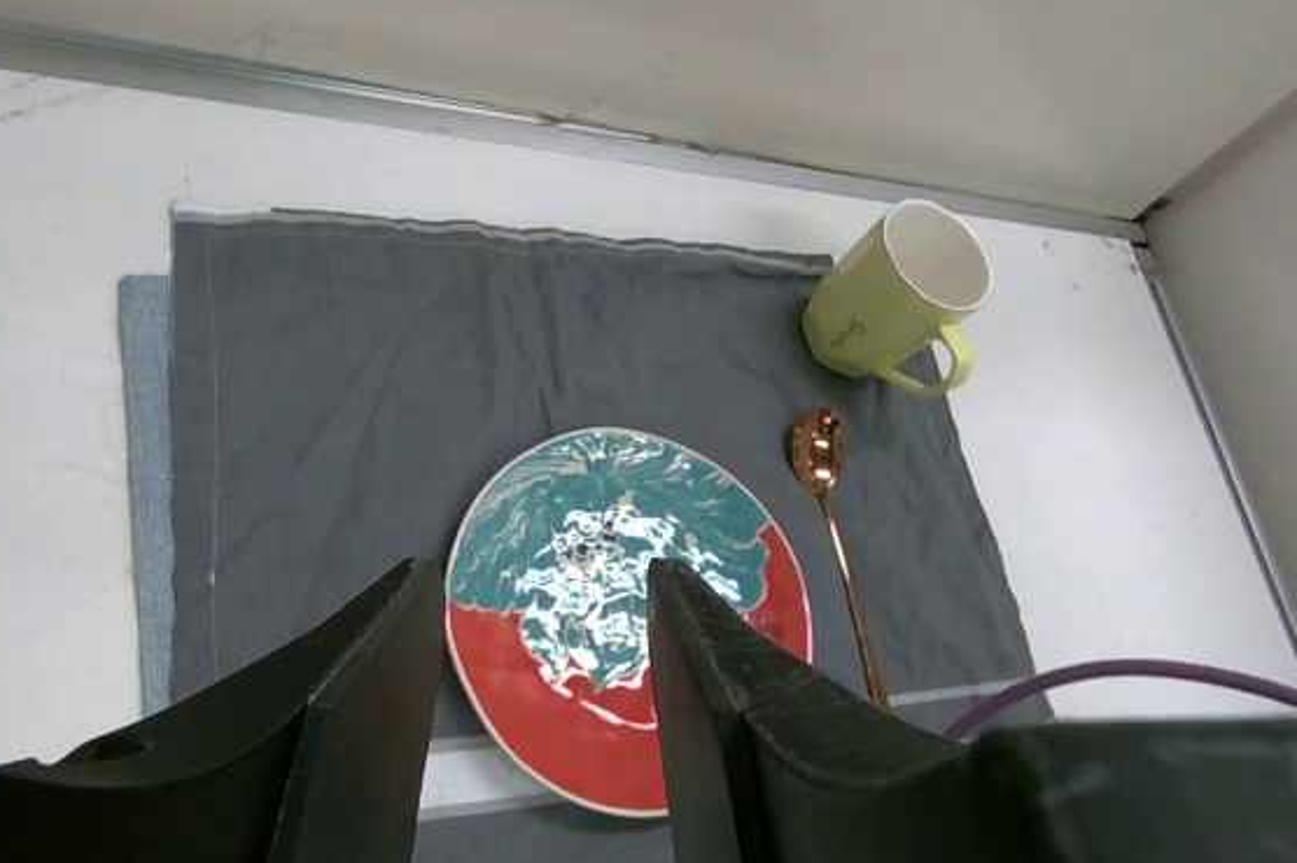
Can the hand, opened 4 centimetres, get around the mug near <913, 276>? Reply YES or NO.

NO.

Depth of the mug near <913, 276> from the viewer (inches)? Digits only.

23.3

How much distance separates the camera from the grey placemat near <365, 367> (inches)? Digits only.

20.4

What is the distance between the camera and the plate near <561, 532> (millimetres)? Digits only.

517

